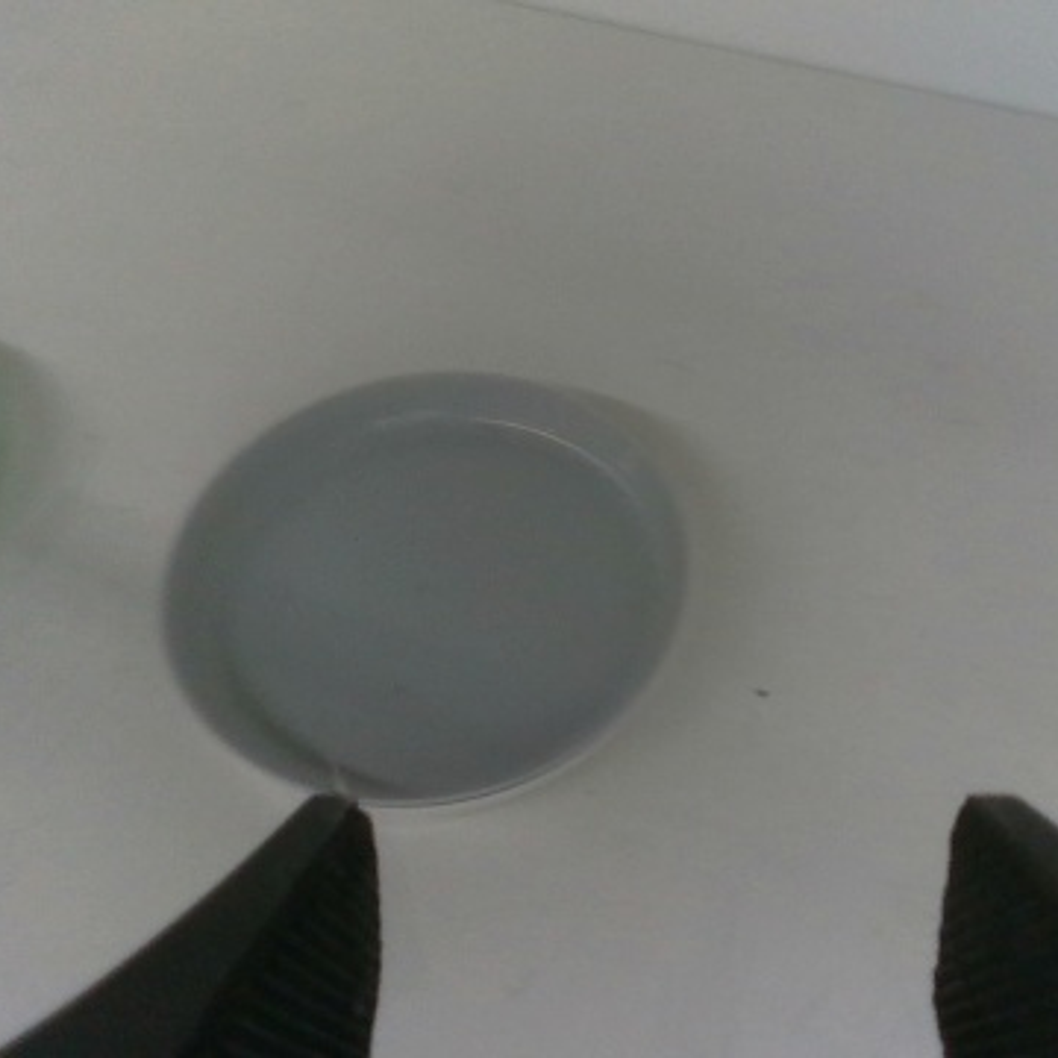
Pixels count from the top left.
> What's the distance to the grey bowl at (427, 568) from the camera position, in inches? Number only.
19.0
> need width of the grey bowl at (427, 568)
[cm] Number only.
18.1
